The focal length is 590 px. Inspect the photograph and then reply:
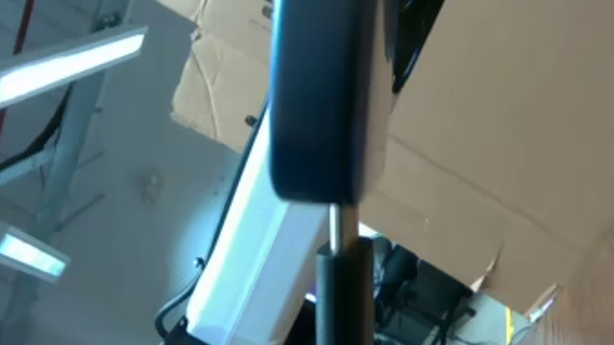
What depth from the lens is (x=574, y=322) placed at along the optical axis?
77.5 centimetres

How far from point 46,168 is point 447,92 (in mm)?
4669

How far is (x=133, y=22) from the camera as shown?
442.2 centimetres

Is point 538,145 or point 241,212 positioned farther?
point 538,145

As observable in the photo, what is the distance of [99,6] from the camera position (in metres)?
4.178

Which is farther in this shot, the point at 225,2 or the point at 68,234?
the point at 68,234

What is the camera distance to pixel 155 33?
4407mm

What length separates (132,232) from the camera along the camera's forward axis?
5.004 m

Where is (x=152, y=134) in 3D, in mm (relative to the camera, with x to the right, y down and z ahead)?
(-1178, -294, 4709)

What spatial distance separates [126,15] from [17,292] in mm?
2648

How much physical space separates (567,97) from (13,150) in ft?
15.377

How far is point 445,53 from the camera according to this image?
83.6 centimetres

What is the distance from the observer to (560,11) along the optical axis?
0.765 meters

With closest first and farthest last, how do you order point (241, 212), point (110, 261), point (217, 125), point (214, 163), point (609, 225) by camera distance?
point (241, 212) → point (609, 225) → point (217, 125) → point (214, 163) → point (110, 261)

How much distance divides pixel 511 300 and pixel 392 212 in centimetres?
24.4

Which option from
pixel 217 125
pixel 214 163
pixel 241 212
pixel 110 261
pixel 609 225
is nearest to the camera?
pixel 241 212

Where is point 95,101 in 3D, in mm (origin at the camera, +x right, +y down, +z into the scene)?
(-1609, -546, 4730)

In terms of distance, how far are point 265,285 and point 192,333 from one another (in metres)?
0.051

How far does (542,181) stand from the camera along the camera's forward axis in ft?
2.815

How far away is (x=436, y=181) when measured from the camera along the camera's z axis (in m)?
0.920

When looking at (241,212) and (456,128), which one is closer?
(241,212)

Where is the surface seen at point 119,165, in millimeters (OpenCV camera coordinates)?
(-1476, -56, 4874)

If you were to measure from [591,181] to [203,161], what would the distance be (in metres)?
3.987
